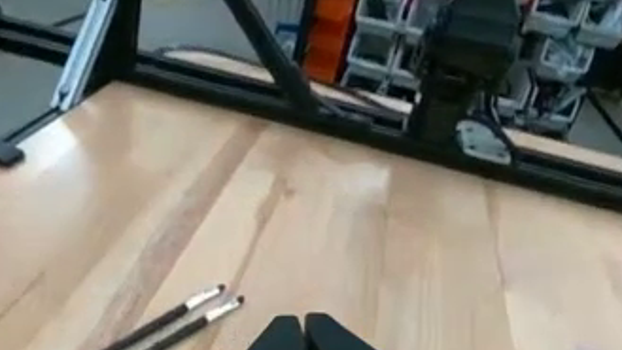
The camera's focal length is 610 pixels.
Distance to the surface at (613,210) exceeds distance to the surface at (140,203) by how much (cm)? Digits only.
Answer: 19.2
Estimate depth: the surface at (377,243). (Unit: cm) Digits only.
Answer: 49.9
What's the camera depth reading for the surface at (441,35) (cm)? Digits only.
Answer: 61.8
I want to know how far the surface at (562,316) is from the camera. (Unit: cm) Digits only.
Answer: 46.6
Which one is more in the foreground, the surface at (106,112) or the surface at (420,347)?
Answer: surface at (420,347)
